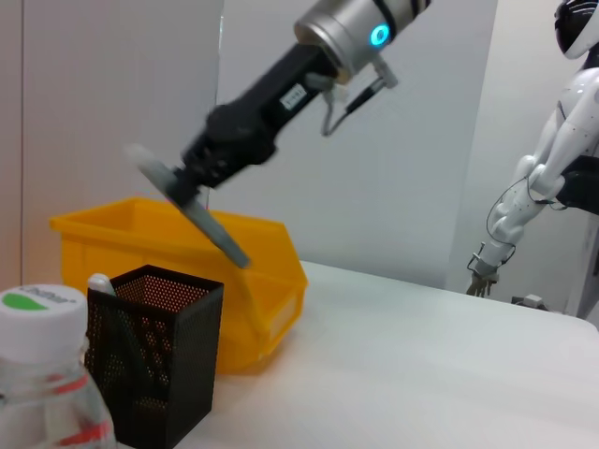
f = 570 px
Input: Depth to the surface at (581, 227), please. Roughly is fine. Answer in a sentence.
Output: I'd say 239 centimetres.
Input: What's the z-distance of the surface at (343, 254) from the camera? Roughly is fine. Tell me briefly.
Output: Roughly 91 centimetres.
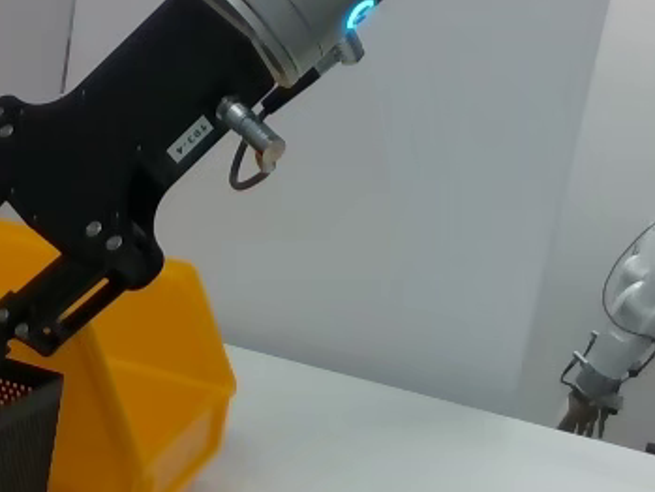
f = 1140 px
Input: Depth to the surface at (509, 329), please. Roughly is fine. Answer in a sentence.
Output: I'd say 88 centimetres.
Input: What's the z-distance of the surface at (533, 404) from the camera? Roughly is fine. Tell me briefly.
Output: Roughly 261 centimetres.
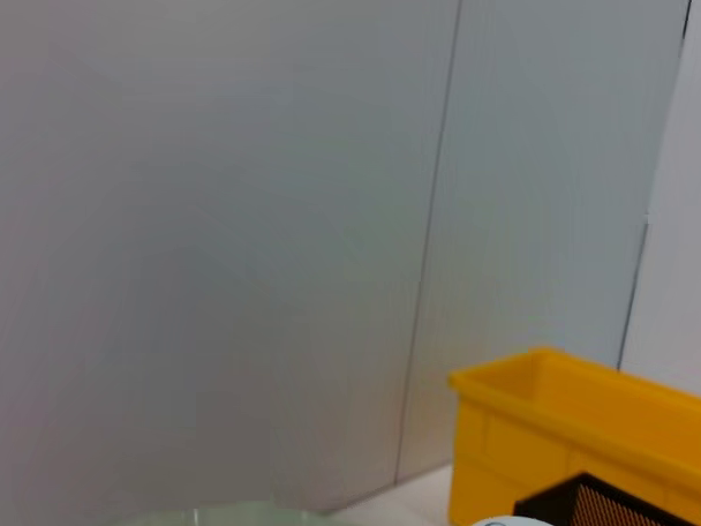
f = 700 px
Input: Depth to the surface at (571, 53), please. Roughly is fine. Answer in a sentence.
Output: I'd say 64 centimetres.
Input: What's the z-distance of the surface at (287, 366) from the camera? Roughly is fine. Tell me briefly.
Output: Roughly 47 centimetres.
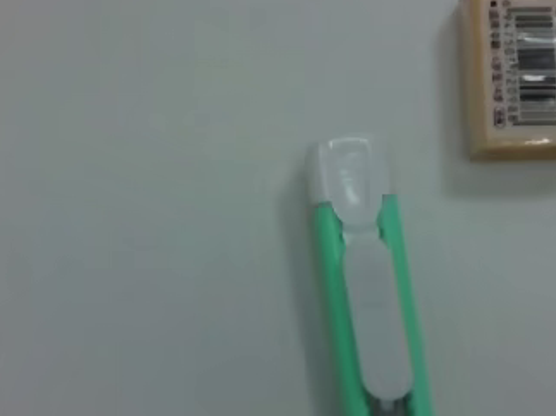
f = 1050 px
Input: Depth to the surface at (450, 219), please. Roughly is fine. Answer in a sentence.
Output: I'd say 20 centimetres.
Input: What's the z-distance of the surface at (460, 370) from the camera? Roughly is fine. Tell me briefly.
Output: Roughly 20 centimetres.
